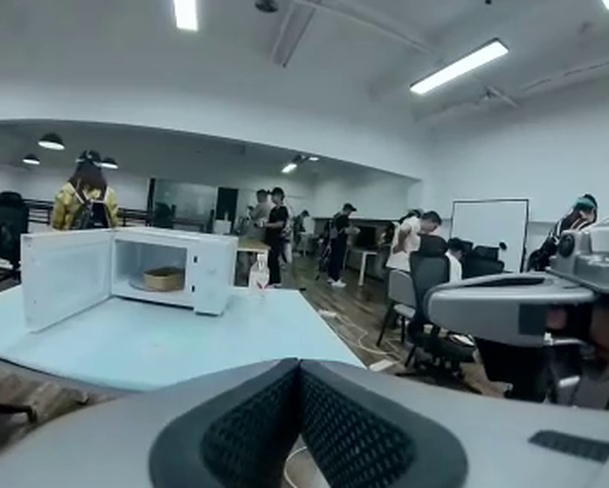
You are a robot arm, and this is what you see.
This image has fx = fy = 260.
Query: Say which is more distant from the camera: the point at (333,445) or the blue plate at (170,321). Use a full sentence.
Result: I don't see a blue plate.
Query: How much is the distance from the container at (163,279) to the point at (64,298)? Use a full sentence.
Result: Measured in 3D, the distance from the container at (163,279) to the point at (64,298) is 0.3 meters.
